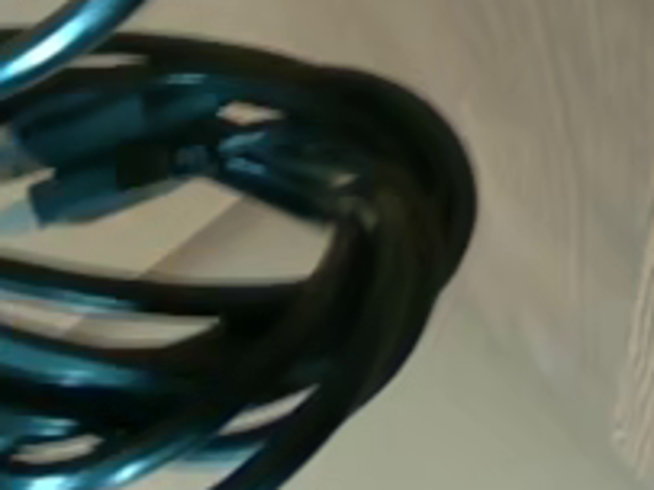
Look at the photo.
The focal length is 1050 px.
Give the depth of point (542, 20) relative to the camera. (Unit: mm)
Its depth is about 353 mm.
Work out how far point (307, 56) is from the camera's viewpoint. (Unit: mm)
737 mm from the camera.
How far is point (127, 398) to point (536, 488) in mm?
I get 818 mm.
